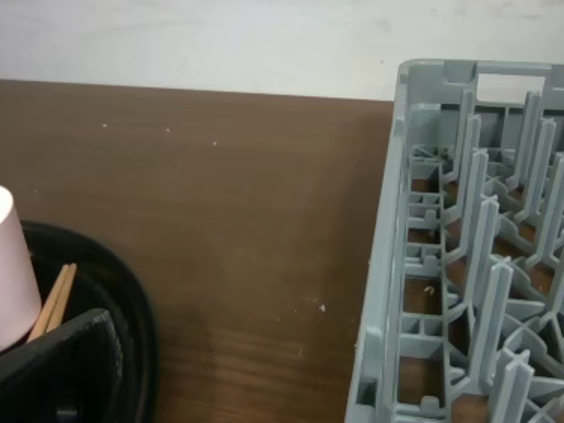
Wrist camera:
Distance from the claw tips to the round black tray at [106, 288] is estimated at 28.7 centimeters.
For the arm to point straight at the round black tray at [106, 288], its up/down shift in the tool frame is 14.4 centimeters down.
